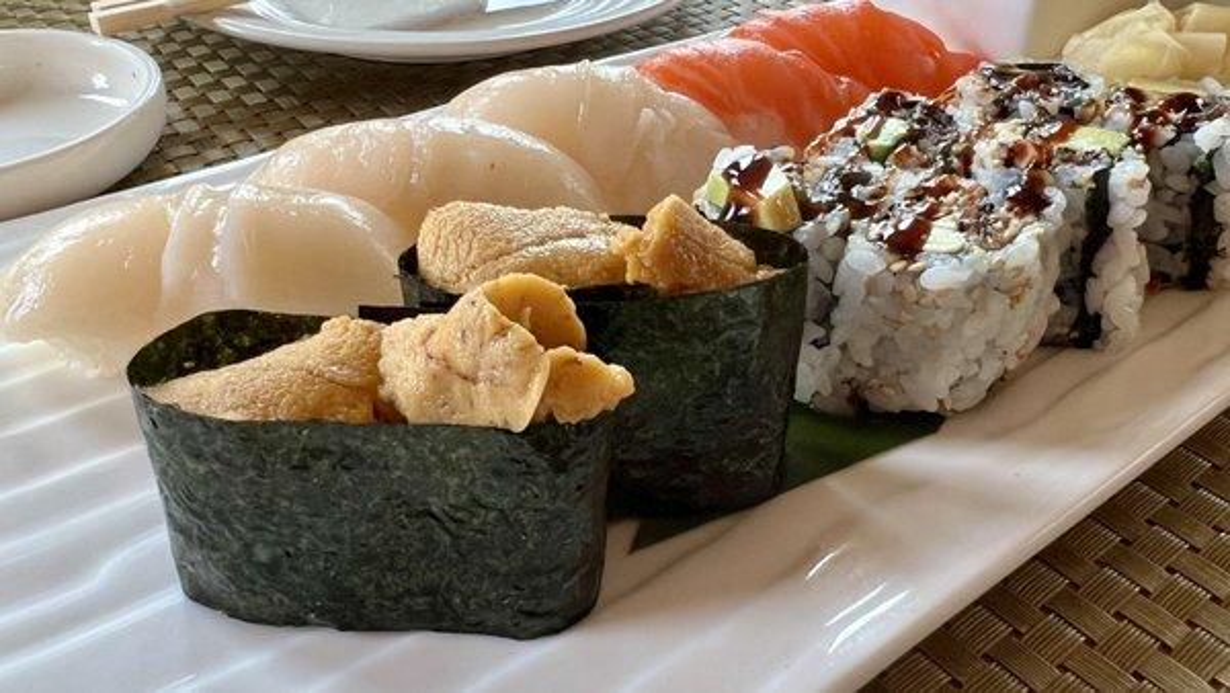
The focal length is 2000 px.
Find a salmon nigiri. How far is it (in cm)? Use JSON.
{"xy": [757, 89], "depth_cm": 37.9}
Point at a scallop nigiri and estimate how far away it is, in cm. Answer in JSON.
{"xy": [431, 167], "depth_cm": 33.2}
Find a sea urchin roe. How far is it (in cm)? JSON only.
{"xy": [499, 361], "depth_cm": 24.3}
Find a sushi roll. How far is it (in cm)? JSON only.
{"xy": [386, 464], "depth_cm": 25.3}
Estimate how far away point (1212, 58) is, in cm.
39.2
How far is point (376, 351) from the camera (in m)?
0.258
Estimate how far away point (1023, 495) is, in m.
0.285
